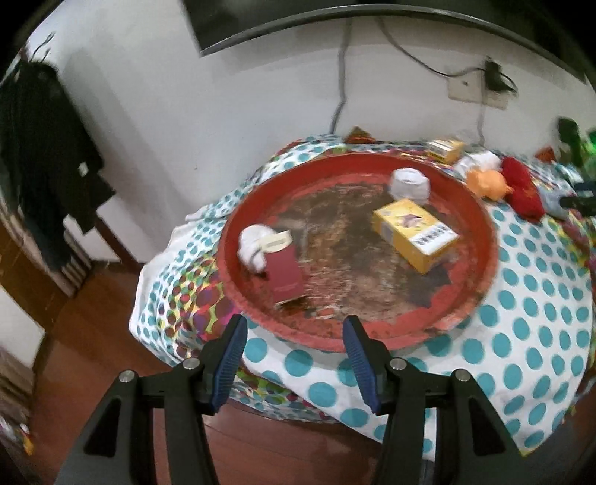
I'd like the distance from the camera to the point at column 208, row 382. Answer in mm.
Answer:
68
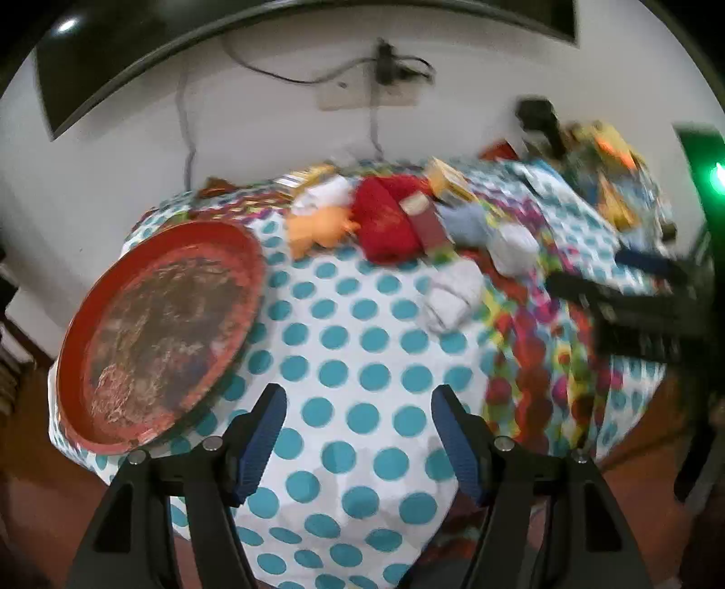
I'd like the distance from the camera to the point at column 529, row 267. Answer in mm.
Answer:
249
